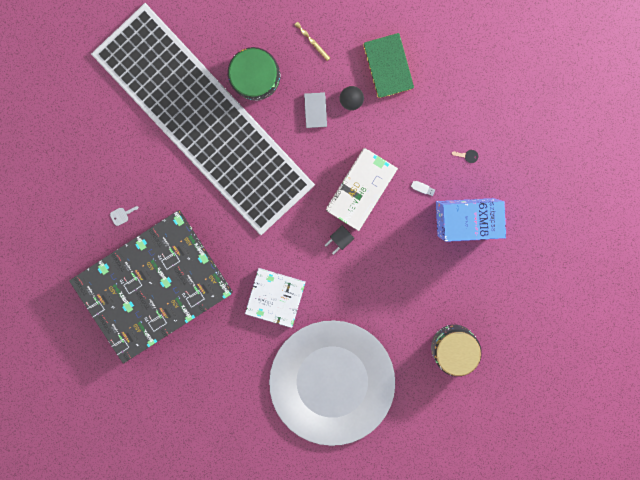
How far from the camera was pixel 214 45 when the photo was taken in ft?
9.631

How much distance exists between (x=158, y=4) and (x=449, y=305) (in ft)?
2.414

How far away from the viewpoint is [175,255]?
289.5 centimetres

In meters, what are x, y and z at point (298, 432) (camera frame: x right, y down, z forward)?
(-0.038, 0.340, 2.956)

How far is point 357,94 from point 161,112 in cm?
34.4

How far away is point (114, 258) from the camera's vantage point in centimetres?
289.5

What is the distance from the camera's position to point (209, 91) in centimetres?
292.3

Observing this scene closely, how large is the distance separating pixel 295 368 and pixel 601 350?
543 millimetres

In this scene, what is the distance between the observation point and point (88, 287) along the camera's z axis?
2.898 m

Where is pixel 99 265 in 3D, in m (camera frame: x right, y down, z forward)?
(-0.381, 0.044, 2.896)

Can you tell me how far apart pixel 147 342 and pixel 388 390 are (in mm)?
432

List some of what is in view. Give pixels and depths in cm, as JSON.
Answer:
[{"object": "box", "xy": [471, 219], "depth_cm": 277.2}, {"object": "jar", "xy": [254, 73], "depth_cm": 280.2}]

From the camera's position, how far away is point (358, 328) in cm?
294.5

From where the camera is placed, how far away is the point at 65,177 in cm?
294.8

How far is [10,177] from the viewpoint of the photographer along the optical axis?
2.948m
